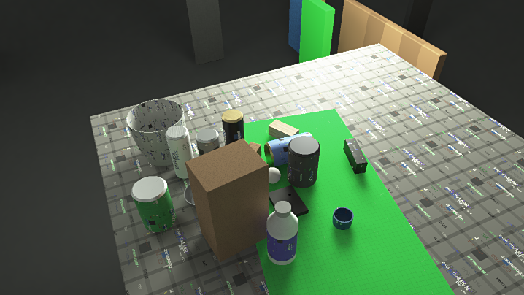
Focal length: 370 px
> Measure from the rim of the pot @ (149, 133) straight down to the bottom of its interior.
Roughly 12 cm
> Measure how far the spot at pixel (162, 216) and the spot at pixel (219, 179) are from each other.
Roughly 22 cm
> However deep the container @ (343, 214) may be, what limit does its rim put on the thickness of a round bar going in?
Roughly 4 cm
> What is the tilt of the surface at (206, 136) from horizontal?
Roughly 0°
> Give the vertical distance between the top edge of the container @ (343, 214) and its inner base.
Roughly 2 cm
